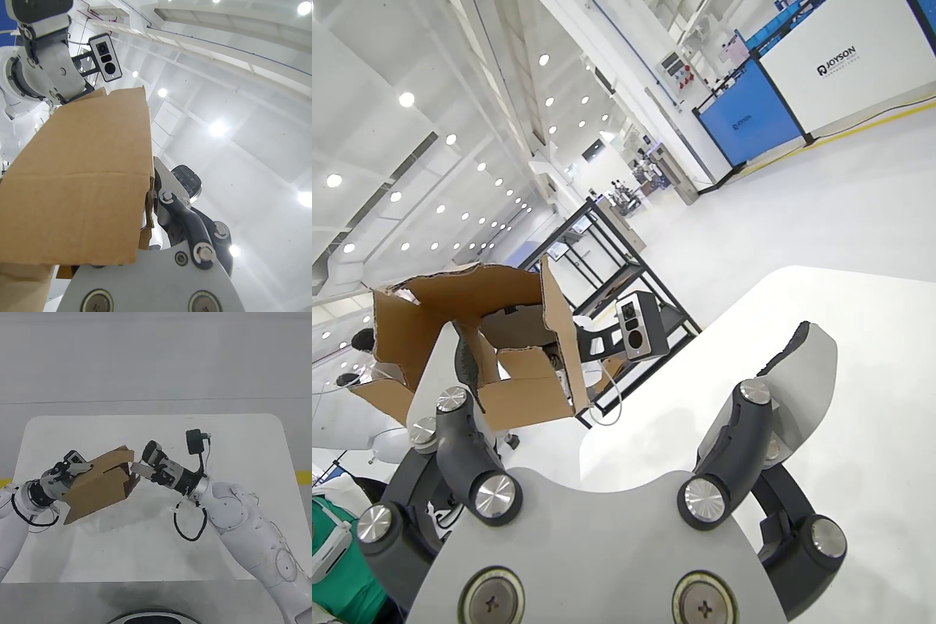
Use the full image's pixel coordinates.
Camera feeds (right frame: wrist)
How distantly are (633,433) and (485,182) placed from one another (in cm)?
611.8

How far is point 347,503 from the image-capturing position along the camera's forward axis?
2.298ft

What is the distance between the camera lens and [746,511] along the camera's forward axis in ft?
0.996

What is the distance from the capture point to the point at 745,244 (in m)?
2.326

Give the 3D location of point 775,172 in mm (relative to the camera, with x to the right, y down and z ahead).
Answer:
(1720, -1587, 3216)

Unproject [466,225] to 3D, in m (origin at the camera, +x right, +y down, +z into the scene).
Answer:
(-3.148, -1.663, 5.354)

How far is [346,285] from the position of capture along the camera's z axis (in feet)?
14.614

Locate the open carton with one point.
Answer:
(485,308)

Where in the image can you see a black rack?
(616, 249)

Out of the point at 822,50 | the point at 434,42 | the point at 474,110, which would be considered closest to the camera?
the point at 822,50

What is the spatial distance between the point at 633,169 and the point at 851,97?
3.644 metres

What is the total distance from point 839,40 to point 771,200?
1.354 meters

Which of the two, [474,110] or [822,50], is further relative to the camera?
[474,110]

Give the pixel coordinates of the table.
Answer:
[839, 384]

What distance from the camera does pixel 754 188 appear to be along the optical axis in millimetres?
3271

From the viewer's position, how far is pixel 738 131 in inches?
141.08

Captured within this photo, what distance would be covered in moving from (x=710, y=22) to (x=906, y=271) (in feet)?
16.750

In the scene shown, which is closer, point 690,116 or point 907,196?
point 907,196

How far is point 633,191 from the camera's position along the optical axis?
5323 millimetres

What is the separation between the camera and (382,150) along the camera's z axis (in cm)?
334.5
